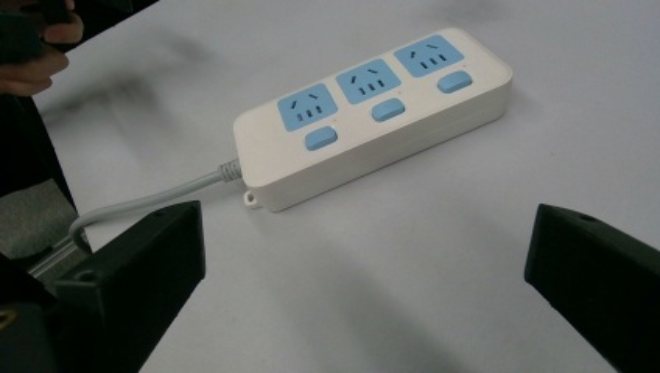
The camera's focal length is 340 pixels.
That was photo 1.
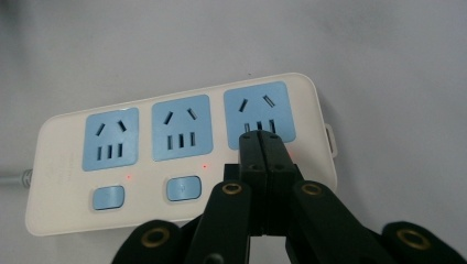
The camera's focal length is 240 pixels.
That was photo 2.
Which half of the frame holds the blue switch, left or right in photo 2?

left

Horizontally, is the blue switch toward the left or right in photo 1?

right

